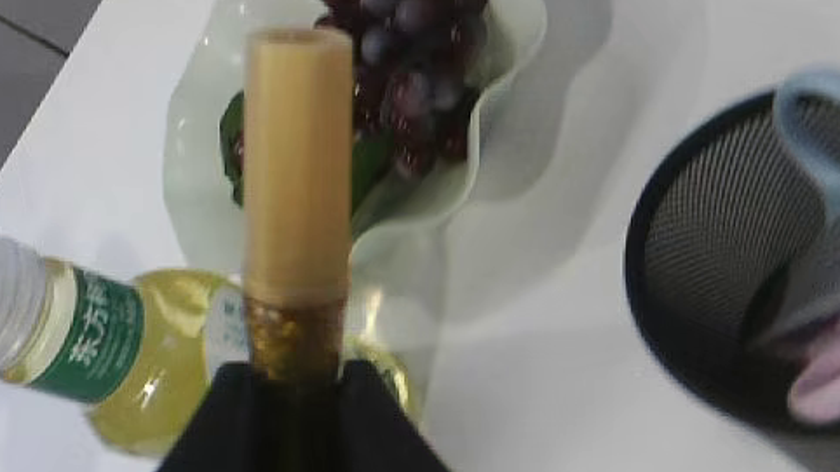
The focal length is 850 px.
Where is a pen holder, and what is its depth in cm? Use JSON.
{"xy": [727, 209], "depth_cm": 22.9}
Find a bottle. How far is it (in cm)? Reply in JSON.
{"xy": [135, 352], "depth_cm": 27.7}
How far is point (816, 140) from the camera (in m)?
0.206
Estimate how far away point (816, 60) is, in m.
0.315
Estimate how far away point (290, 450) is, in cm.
10.7
